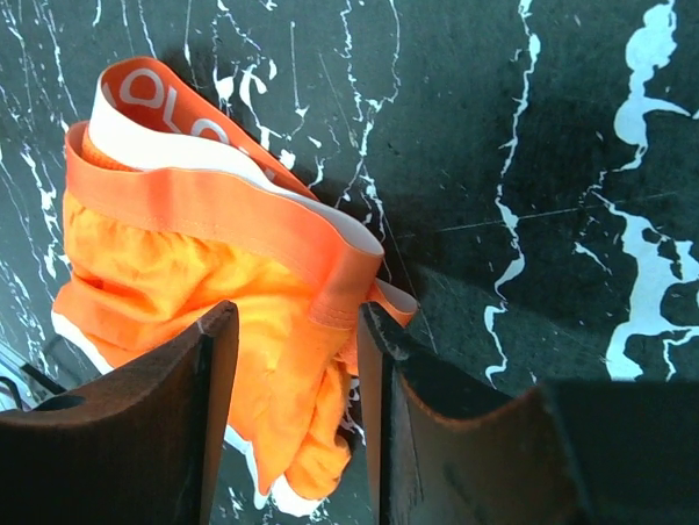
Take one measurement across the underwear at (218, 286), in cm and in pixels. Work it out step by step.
Physical size ≈ 14.2 cm
Edges: (67, 165), (346, 390)
Apparent size = √((346 - 67)² + (390 - 165)²) = 358 px
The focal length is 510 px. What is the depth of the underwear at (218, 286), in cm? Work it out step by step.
Depth = focal length · physical size / apparent size = 510 · 14.2 / 358 = 20.2 cm
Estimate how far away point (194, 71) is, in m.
0.183
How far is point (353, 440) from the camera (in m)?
0.240
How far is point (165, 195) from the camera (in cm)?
19.1
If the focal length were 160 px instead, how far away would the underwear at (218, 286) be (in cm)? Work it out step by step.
Depth = focal length · physical size / apparent size = 160 · 14.2 / 358 = 6.3 cm
